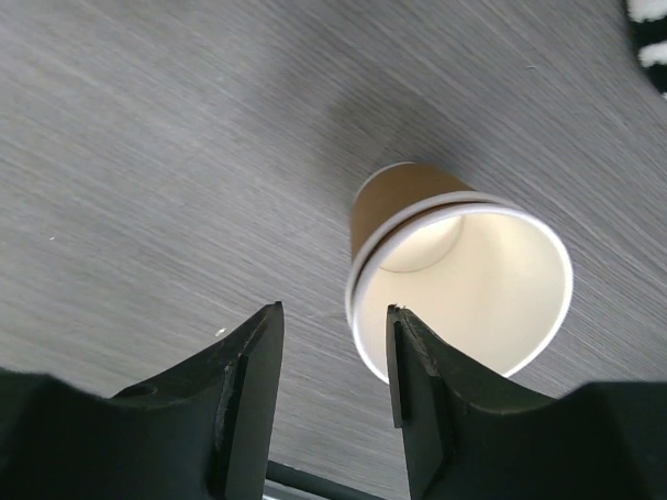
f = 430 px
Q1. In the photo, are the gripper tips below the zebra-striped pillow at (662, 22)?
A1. Yes.

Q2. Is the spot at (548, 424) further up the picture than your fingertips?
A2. No.

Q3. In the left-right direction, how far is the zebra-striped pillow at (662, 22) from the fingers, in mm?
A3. Right by 150 mm.

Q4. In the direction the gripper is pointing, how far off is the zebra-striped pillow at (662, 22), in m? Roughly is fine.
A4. About 0.13 m.

